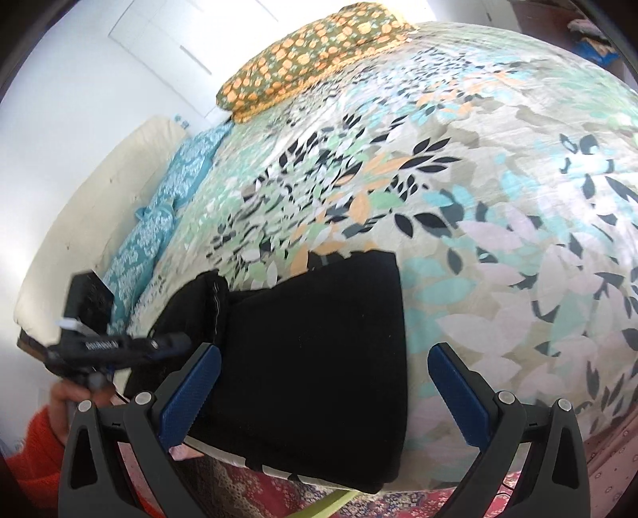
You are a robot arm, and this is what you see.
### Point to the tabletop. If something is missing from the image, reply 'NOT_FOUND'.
NOT_FOUND

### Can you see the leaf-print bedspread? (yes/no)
yes

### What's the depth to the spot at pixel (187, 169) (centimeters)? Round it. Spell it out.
one hundred centimetres

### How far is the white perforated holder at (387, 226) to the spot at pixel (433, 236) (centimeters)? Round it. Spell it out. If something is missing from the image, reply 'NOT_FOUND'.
NOT_FOUND

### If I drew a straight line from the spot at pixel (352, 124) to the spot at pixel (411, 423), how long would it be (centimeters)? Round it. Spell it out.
fifty centimetres

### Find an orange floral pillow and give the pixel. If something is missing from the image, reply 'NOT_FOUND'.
(311, 67)

